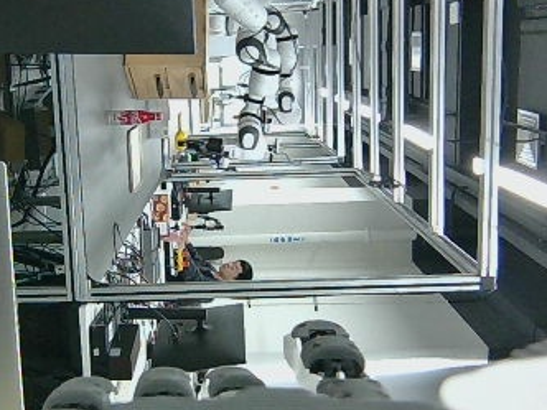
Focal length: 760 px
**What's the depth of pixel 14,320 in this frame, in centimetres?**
Approx. 81.5 cm.

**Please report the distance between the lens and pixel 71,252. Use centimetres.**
Approx. 179.8 cm.

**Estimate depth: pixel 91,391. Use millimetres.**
Approx. 134 mm.

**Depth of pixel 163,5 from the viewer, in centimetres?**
Approx. 74.6 cm.

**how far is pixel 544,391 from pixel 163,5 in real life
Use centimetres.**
Approx. 69.4 cm.

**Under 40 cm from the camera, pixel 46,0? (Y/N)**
N.

